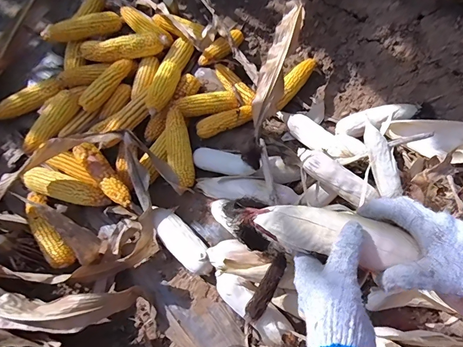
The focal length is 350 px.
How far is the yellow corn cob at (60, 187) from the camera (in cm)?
77.9
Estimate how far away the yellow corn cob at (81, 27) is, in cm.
90.0
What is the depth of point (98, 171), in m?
0.75
